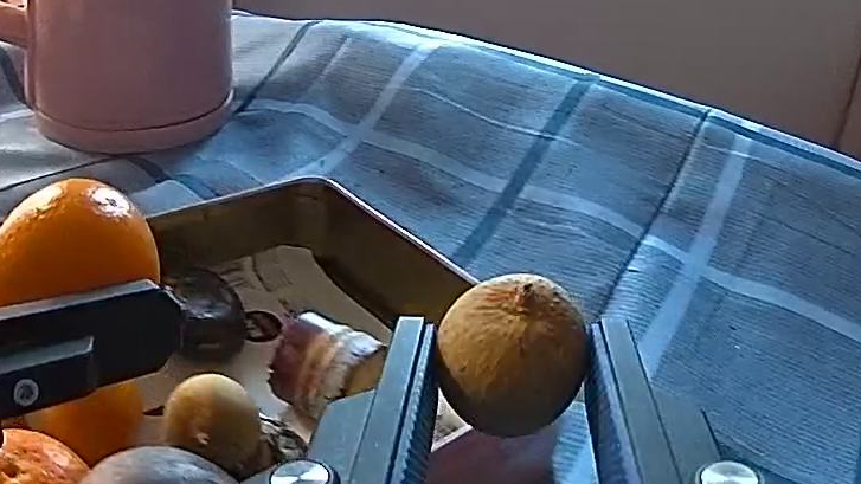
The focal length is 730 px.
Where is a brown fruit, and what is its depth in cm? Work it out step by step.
Pixel: (512, 342)
Endpoints: (511, 275), (511, 436)
Size in the image = 436 - 275 = 161 px
Real size ~ 2.5 cm
Depth = focal length * real size / size in the image = 730 * 2.5 / 161 = 11.3 cm
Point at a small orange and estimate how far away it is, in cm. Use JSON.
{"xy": [32, 476], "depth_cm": 14.3}
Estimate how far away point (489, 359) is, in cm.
10.6
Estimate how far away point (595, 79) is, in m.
0.437
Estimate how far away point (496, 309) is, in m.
0.111
